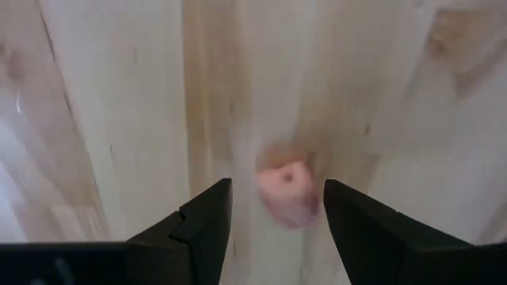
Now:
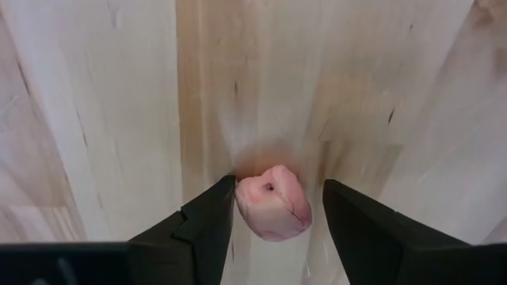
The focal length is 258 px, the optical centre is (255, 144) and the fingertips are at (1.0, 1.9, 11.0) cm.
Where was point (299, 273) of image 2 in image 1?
[297, 271]
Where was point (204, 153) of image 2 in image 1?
[207, 160]
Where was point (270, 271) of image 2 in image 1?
[270, 267]
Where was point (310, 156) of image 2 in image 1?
[299, 164]
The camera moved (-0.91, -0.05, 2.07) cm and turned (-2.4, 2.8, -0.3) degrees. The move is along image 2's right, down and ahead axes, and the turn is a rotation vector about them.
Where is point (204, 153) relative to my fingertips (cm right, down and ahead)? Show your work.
Match in image 1: (207, 160)
Lens distortion: small
With the camera's turn undone = (207, 160) rotated by (2.4, -2.8, 0.3) degrees = (194, 149)
Disparity in x = 194 - 204 = -10 px
Pixels from centre = 194 - 255 = -61 px
Depth = (focal length * move right - pixels from centre * move ahead) / disparity = (258 * (-0.91) - (-61) * 2.07) / (-10) = (-234.78 - (-126.27)) / (-10) = -108.51 / (-10) = 10.9 cm
Right of the camera = (x - centre x) * depth / focal length = (204 - 255) * 10.9 / 258 = -2.2 cm
Down from the camera = (y - centre y) * depth / focal length = (153 - 144) * 10.9 / 258 = 0.4 cm
Offset = (right, down, depth) - fingertips = (-2.2, 0.4, 10.9) - (1.0, 1.9, 11.0) = (-3.2, -1.5, -0.1) cm
Would closing now pinch that exact spot? maybe
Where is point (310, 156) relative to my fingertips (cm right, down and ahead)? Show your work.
Match in image 1: (299, 164)
Lens distortion: small
With the camera's turn undone = (299, 164) rotated by (2.4, -2.8, 0.3) degrees = (286, 153)
Disparity in x = 286 - 310 = -24 px
Pixels from centre = 286 - 255 = 31 px
Depth = (focal length * move right - pixels from centre * move ahead) / disparity = (258 * (-0.91) - 31 * 2.07) / (-24) = (-234.78 - 64.17) / (-24) = -298.95 / (-24) = 12.5 cm
Right of the camera = (x - centre x) * depth / focal length = (310 - 255) * 12.5 / 258 = 2.7 cm
Down from the camera = (y - centre y) * depth / focal length = (156 - 144) * 12.5 / 258 = 0.6 cm
Offset = (right, down, depth) - fingertips = (2.7, 0.6, 12.5) - (1.0, 1.9, 11.0) = (1.7, -1.3, 1.5) cm
Would closing now pinch that exact spot? no
